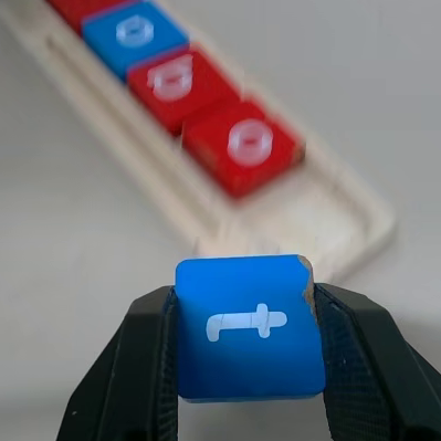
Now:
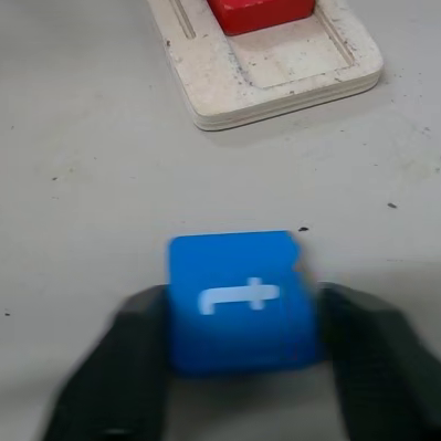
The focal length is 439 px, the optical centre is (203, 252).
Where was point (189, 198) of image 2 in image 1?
hidden
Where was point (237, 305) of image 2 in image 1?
moved
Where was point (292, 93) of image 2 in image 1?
hidden
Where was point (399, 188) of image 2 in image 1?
hidden
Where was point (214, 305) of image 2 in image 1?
moved
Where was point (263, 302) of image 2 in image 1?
moved
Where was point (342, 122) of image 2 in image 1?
hidden
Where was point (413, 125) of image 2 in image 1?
hidden
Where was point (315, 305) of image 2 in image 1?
on the gripper
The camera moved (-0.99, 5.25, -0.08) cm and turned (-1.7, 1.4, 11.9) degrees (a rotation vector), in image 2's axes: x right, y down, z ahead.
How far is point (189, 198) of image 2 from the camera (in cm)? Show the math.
Match in image 1: hidden, so can't triangulate
Depth ≈ 11.8 cm
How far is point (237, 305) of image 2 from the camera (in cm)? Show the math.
Match in image 1: it moved, so can't triangulate
Depth ≈ 9.2 cm
